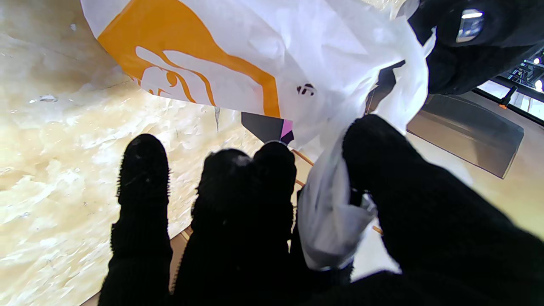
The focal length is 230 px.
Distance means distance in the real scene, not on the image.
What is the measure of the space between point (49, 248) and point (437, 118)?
96.0 centimetres

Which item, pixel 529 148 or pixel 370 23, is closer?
pixel 370 23

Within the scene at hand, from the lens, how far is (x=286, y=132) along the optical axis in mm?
315

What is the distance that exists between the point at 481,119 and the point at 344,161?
943mm

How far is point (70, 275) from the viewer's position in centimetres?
29.5

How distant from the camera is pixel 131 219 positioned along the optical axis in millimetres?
96

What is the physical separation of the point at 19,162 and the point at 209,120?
180mm

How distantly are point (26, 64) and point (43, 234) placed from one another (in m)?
0.177

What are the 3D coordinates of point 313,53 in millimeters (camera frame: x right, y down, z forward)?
(21, -39, 92)

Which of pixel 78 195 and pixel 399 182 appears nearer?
pixel 399 182

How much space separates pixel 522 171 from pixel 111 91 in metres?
0.905

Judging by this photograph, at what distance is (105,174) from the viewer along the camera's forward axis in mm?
236

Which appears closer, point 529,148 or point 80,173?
point 80,173

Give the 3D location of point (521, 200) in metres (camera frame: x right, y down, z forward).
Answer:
(0.620, 0.116, 0.542)

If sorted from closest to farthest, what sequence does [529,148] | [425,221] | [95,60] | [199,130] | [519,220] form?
[425,221] → [95,60] → [199,130] → [519,220] → [529,148]

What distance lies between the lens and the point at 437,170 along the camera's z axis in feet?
0.198

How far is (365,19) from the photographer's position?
3.48 inches

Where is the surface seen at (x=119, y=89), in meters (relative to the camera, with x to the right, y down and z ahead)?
(-0.118, -0.052, 0.192)

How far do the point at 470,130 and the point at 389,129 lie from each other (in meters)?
0.859

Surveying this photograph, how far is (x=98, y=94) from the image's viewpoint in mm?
183

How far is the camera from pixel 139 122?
22.7cm

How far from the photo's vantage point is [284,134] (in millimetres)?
314

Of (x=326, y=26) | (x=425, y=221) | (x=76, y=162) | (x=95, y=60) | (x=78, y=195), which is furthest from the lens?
(x=78, y=195)
